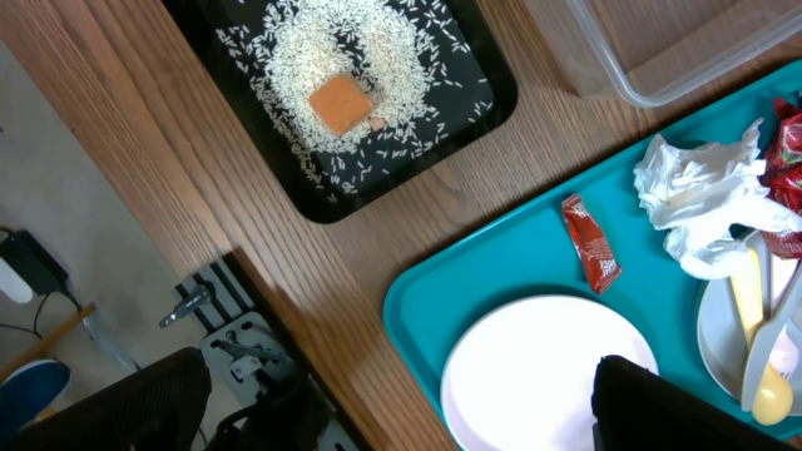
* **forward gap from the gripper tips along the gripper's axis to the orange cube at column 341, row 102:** 24 centimetres
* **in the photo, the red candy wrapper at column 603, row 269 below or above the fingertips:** Above
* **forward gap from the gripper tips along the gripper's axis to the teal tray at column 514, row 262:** 23 centimetres
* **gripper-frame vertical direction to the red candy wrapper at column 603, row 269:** Down
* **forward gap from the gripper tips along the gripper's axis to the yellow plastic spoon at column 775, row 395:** 17 centimetres
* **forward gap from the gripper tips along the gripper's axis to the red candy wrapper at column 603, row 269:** 21 centimetres
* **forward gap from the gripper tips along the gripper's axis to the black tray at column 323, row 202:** 25 centimetres
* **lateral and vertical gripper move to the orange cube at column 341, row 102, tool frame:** 5 centimetres to the left / 2 centimetres up
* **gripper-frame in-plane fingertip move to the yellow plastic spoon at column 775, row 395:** 31 centimetres to the right / 20 centimetres down
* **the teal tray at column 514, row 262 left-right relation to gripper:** Right
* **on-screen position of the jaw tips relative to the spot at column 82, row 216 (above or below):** Below
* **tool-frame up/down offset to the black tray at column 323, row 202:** 6 centimetres down
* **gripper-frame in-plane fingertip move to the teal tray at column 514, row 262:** 10 centimetres to the right / 11 centimetres down
